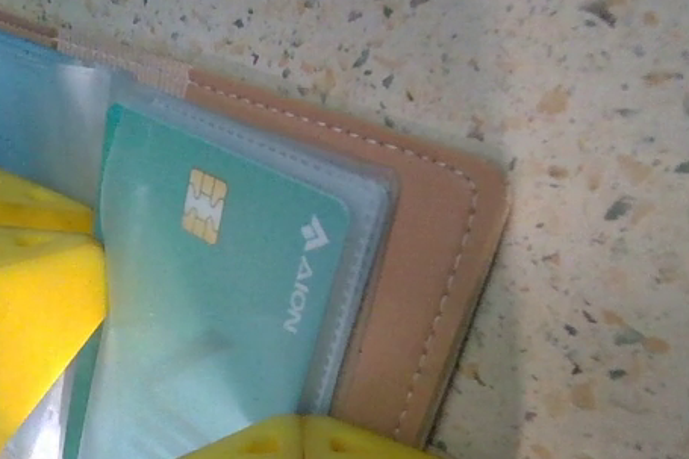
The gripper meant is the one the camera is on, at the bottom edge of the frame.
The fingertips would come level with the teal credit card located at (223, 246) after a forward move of 2 cm.
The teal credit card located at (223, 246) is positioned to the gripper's left.
